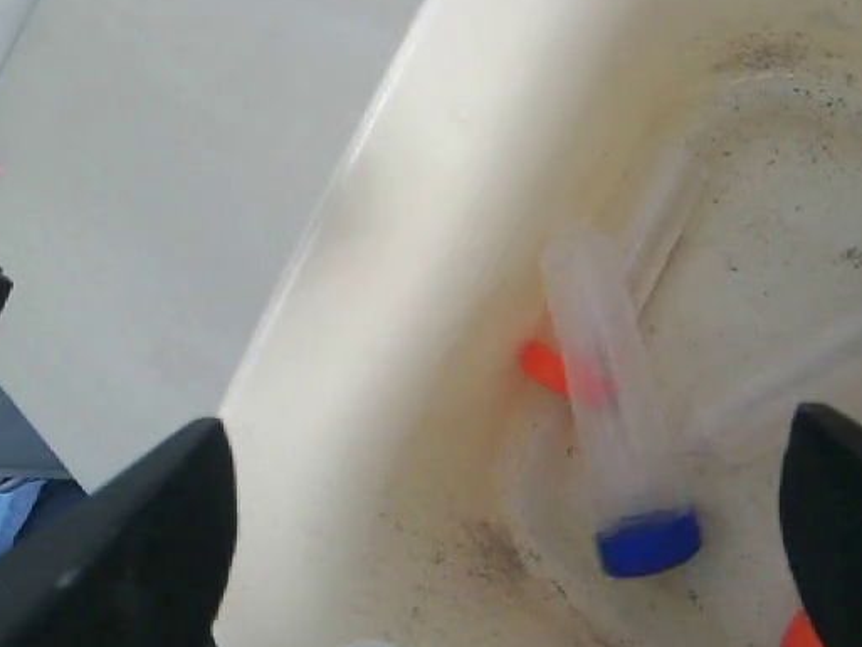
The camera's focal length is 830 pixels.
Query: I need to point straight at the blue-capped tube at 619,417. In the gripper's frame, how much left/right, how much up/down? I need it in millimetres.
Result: 44 millimetres right; 95 millimetres down
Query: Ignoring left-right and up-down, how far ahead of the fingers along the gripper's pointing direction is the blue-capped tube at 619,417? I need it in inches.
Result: ~6.6 inches
